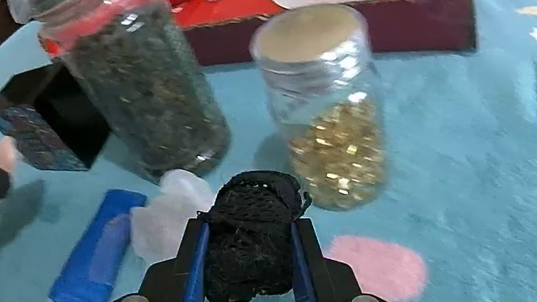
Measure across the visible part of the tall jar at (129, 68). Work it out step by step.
Real span ≈ 5.2 cm
Endpoints: (86, 90), (185, 40)
Apparent span = √((185 − 86)² + (90 − 40)²) = 111 px
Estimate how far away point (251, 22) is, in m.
0.230
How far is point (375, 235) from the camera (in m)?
0.149
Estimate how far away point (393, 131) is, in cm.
18.4
